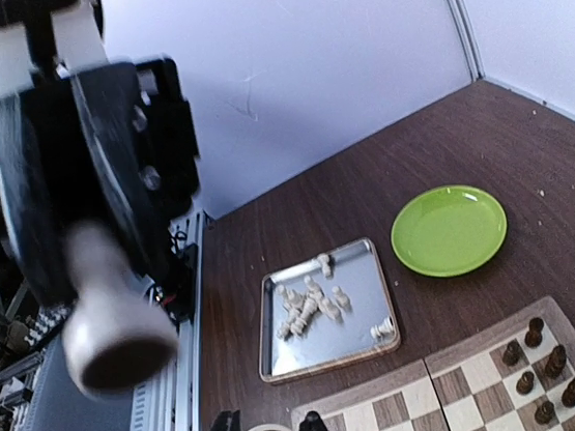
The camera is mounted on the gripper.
Would you mind estimating how wide the tray at (332, 344) is? I need it in inches. Tell me briefly.

The tray at (332, 344): about 6.6 in.

What's the depth to the board at (443, 422)? I need it in inches. Answer in a sentence.

I'd say 9.5 in.

For this image, determine the depth of the tray at (332, 344). I need it in inches. Answer in a sentence.

That's 15.3 in.

